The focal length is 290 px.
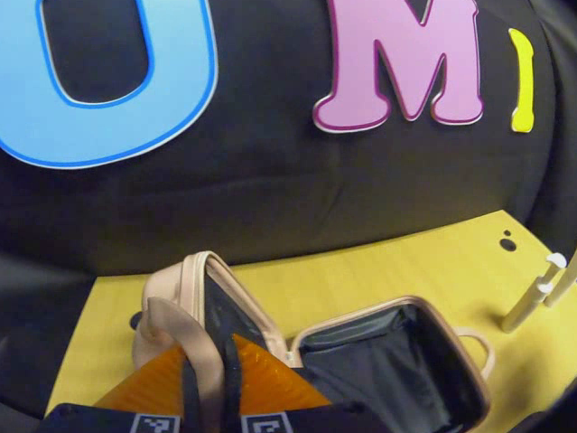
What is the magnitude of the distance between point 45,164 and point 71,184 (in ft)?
0.164

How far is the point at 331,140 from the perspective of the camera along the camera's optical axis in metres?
0.379

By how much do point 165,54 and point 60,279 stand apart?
515 millimetres

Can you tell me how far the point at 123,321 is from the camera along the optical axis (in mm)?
449

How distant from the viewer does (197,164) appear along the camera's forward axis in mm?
337

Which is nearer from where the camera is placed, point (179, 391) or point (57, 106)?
point (179, 391)

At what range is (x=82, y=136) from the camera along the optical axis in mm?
253

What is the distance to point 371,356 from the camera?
1.299 ft

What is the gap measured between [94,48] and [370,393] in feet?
1.940

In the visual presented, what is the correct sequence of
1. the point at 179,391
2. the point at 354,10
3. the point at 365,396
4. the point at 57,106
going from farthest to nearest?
the point at 365,396
the point at 354,10
the point at 57,106
the point at 179,391

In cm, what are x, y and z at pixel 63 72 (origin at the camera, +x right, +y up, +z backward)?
(-21.6, 16.9, -19.5)

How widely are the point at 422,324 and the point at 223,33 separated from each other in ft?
1.704

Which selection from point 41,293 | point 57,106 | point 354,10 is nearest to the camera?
point 57,106

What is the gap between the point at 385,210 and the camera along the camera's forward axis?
53.4cm

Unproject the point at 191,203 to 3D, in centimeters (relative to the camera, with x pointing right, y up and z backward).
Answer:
(-13.1, 2.0, -38.4)

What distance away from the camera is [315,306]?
51.0 cm

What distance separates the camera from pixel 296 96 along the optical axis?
1.041 feet

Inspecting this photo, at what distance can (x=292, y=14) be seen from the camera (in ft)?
0.808

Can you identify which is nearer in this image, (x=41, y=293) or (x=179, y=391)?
(x=179, y=391)

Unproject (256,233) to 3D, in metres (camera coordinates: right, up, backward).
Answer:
(-0.052, -0.032, -0.480)

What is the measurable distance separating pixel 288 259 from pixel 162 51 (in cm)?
49.8

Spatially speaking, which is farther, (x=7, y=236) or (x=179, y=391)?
(x=7, y=236)

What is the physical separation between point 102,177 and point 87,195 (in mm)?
43
